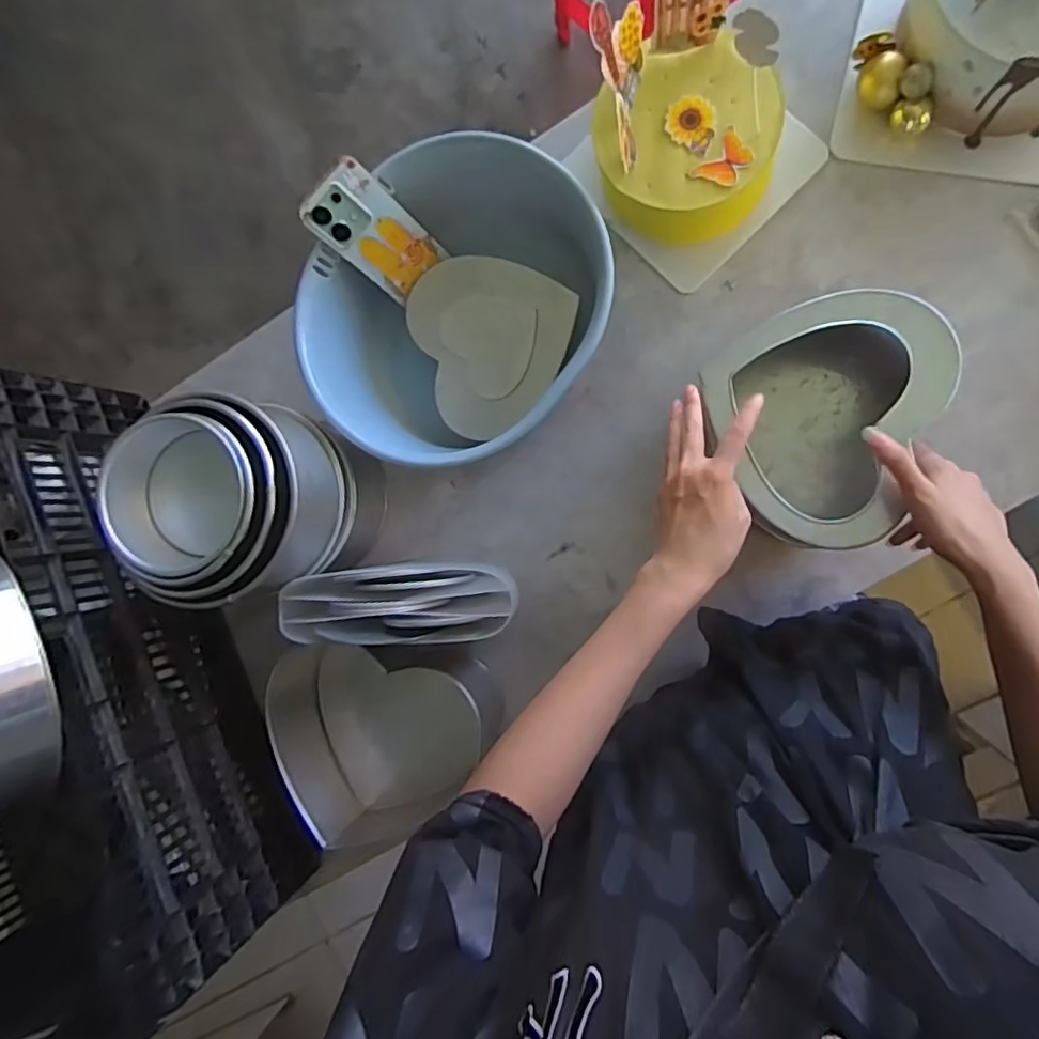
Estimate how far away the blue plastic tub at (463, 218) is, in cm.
62.7
